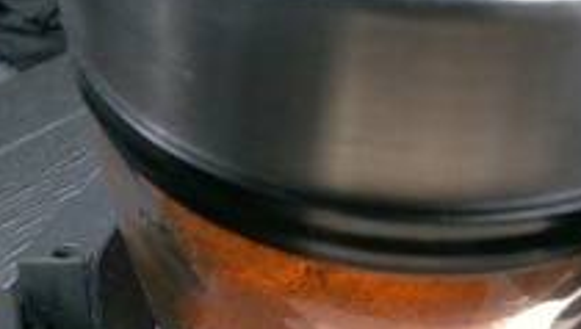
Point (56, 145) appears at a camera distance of 203 millimetres.
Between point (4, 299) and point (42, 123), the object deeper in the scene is point (42, 123).
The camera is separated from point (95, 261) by 76 millimetres.
